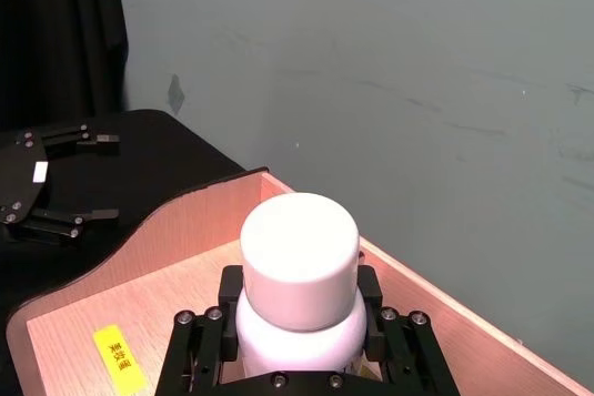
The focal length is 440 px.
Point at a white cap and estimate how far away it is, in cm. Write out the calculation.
Pixel: (299, 237)
Endpoints: (299, 193), (299, 330)
Span in pixels = 330 - 193 = 137 px
True span ≈ 4.0 cm
Depth = focal length · true span / span in pixels = 440 · 4.0 / 137 = 12.8 cm
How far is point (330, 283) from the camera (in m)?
0.11
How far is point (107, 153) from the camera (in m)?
0.37
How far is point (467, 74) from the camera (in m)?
0.34
